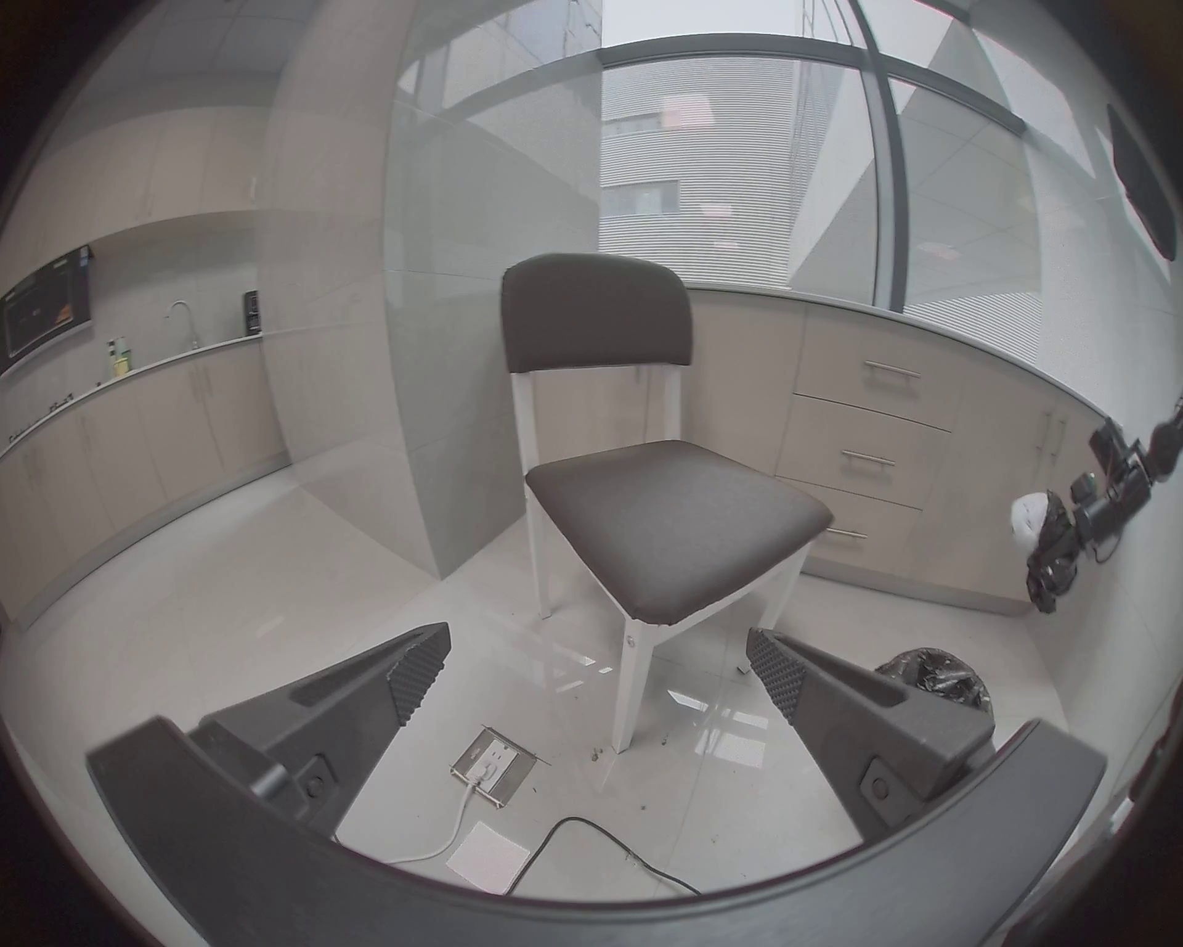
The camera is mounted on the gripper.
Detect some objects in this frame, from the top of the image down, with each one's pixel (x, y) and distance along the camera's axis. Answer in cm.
- brown padded chair: [674, 531]; 37.0 cm
- beige drawer cabinet: [865, 532]; 71.9 cm

